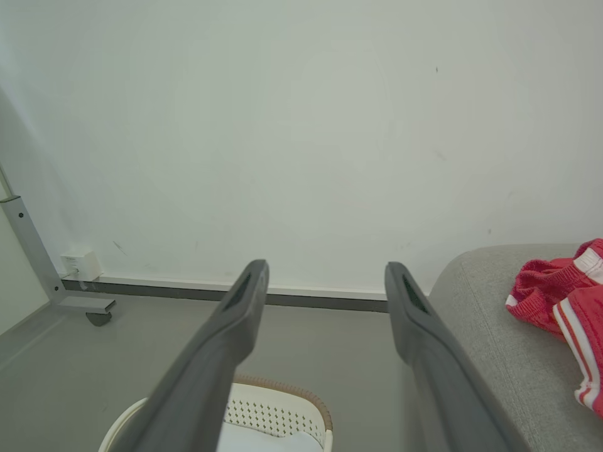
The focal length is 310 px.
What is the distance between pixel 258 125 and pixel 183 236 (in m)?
0.389

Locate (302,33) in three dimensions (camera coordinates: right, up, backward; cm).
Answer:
(0.3, 37.3, -62.0)

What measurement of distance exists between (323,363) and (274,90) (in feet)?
2.020

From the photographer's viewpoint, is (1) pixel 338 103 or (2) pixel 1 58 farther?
(2) pixel 1 58

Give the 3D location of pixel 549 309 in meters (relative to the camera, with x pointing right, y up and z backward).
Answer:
(0.236, -0.078, -0.261)

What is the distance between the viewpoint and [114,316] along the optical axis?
93.9 centimetres

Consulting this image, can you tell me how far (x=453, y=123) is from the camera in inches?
23.88

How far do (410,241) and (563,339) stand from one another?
0.486 metres

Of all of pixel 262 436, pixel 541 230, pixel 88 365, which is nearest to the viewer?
pixel 262 436

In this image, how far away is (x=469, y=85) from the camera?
57.4 centimetres

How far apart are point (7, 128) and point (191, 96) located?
58.9 centimetres

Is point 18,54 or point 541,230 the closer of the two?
point 541,230

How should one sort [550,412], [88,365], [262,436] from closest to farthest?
1. [550,412]
2. [262,436]
3. [88,365]

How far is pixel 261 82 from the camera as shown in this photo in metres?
0.677

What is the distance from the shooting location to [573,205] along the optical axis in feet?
1.968

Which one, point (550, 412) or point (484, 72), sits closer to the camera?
point (550, 412)

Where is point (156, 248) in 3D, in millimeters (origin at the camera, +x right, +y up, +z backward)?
(-423, -69, -935)

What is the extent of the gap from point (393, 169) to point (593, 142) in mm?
392

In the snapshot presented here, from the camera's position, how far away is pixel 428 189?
0.670 metres

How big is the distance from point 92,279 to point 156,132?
0.548 metres

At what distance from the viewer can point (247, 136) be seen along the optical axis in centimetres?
73.1

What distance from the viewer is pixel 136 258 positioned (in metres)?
0.970

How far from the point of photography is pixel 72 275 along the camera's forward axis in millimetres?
995
